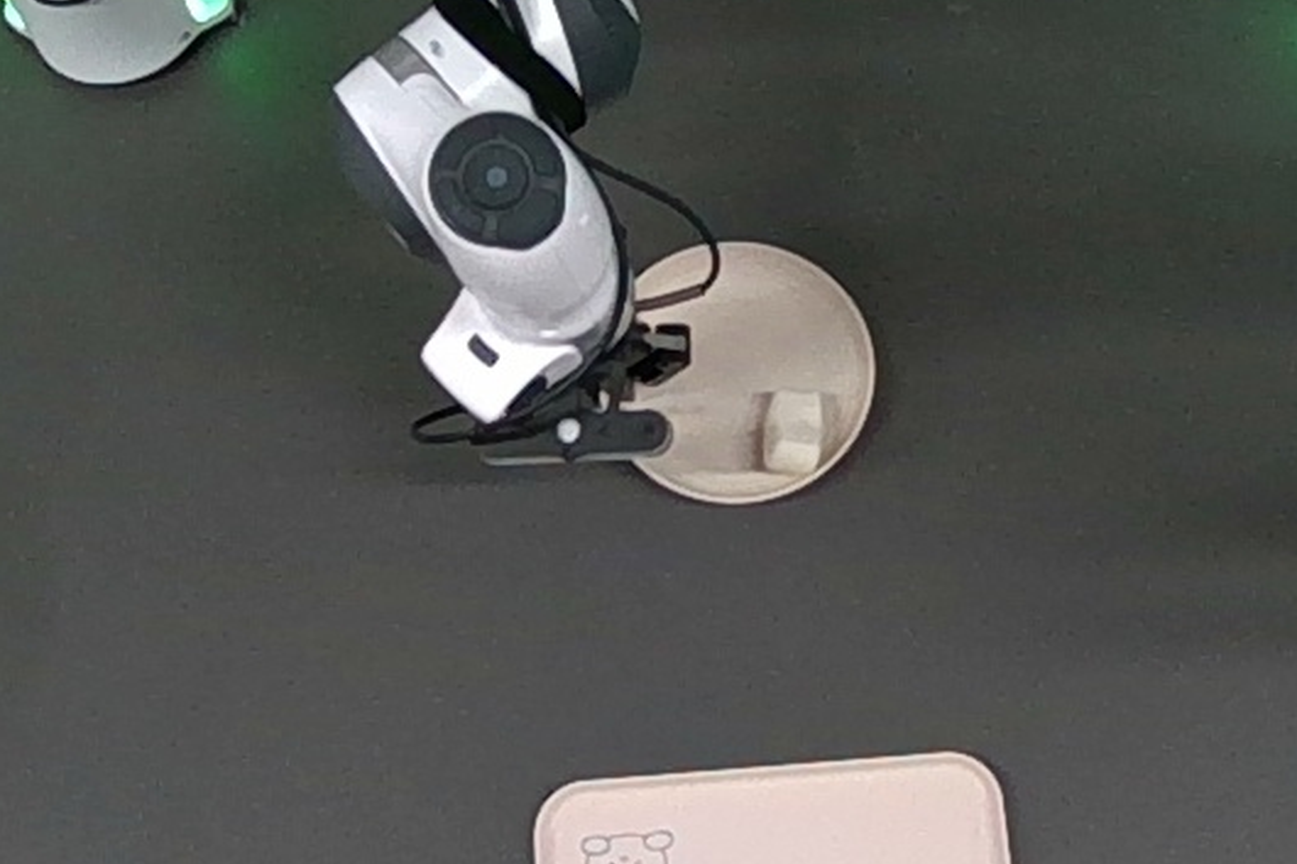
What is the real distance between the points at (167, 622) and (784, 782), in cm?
44.3
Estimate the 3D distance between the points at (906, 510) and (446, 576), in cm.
32.4
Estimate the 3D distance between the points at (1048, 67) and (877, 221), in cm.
19.1
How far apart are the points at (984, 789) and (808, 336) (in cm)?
34.9
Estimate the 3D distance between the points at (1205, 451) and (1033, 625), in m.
0.177
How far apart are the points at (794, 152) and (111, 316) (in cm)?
52.7
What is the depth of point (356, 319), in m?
1.186
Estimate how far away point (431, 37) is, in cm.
82.7
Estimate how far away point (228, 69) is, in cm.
127.0
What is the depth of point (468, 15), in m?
0.825
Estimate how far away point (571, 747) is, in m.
1.070
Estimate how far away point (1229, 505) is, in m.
1.104
